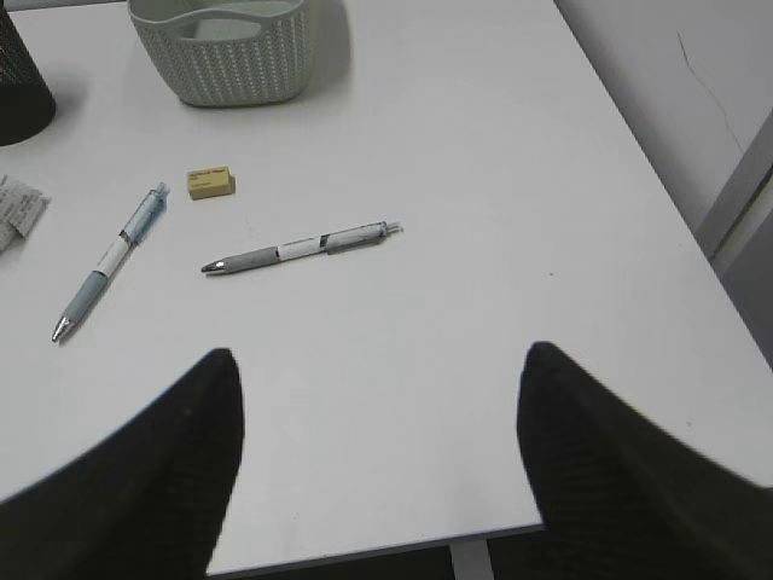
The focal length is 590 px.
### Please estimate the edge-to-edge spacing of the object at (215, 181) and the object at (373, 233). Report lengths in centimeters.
7

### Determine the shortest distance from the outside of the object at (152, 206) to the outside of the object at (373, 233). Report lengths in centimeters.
6

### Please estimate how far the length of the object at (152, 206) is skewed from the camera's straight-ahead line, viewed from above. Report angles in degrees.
17

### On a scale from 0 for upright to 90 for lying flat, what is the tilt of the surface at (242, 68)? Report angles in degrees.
9

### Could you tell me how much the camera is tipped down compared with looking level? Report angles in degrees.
55

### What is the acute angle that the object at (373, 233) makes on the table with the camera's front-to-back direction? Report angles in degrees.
74

